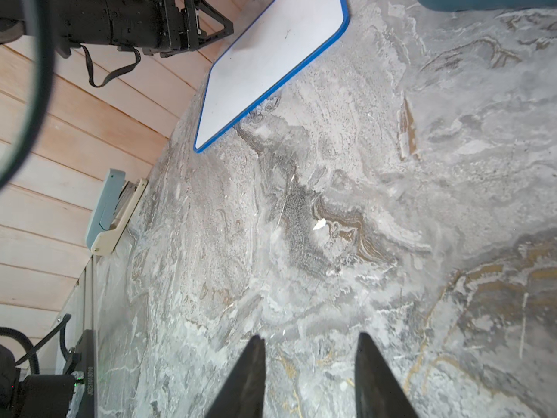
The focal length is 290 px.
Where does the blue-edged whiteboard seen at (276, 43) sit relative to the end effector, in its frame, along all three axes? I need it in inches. 2.1 in left / 2.9 in up / 15.3 in forward
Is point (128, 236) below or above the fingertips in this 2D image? above
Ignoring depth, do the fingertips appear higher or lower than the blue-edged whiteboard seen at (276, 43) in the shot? lower
